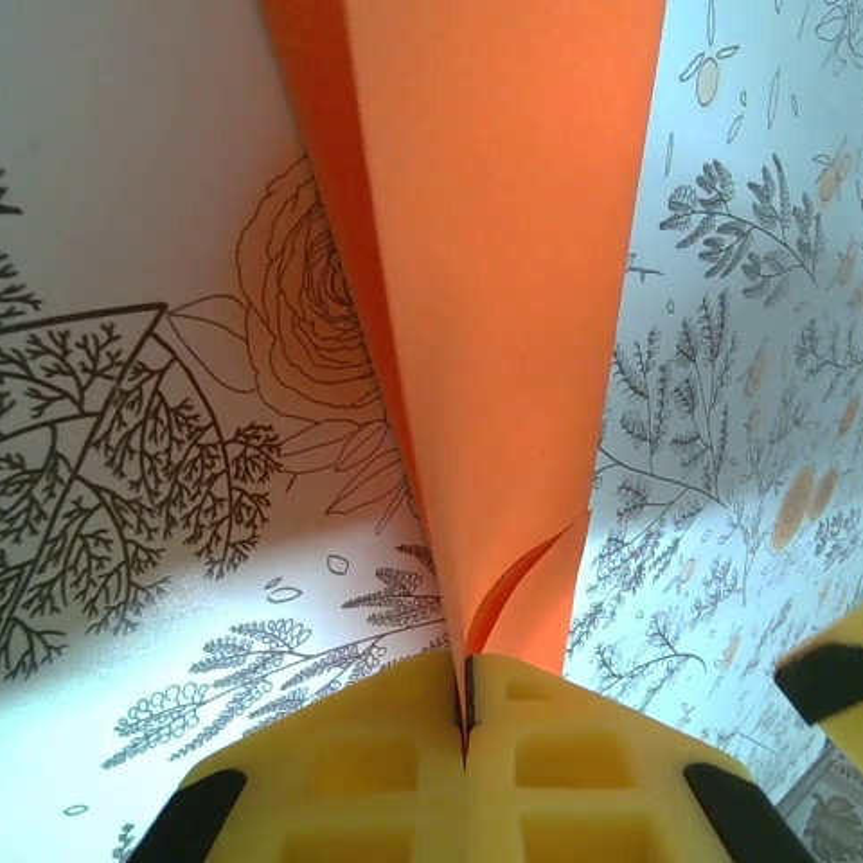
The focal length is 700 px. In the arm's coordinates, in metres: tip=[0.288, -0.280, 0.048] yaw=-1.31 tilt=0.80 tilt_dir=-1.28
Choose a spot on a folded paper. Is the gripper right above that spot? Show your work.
Folded paper: pixel (498, 306)
Where the gripper would land: (317, 586)
Offset right in the picture: about 0.039 m
Offset up in the picture: about 0.039 m
Picture right, in the arm's axes = (cos(yaw), sin(yaw)) = (cos(-1.31), sin(-1.31)) = (0.258, -0.966)
Picture up, in the arm's axes = (-sin(yaw), cos(yaw)) = (0.966, 0.258)
Move = offset right * picture right + offset up * picture up = 0.039 * (0.258, -0.966) + 0.039 * (0.966, 0.258) = (0.048, -0.028) m
Goal = tip + move = (0.288, -0.280) + (0.048, -0.028) = (0.336, -0.308) m
Length of the move = sqrt(0.048^2 + (-0.028)^2) = 0.056 m
Lined up (within 0.02 m)? 0.056 >= 0.02, so no
